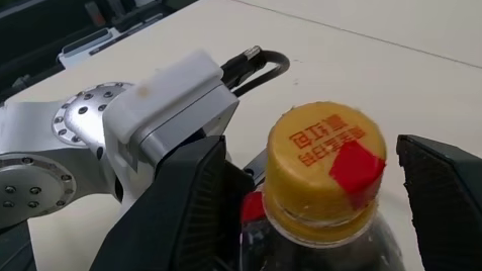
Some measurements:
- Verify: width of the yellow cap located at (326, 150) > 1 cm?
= yes
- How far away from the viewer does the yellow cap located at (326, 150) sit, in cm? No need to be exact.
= 9
